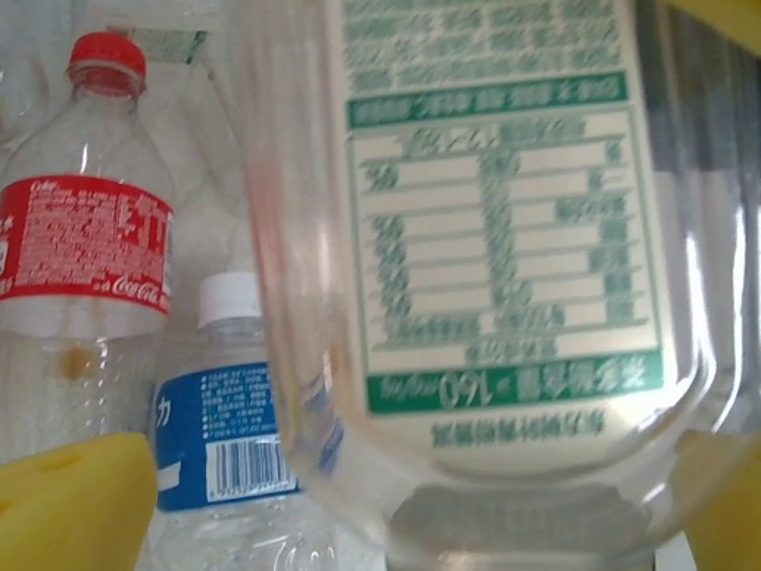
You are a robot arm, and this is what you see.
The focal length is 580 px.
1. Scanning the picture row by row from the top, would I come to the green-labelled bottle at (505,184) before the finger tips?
yes
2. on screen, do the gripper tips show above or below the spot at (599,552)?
above
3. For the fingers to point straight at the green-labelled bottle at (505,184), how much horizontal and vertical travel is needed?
9 millimetres to the right, 52 millimetres up
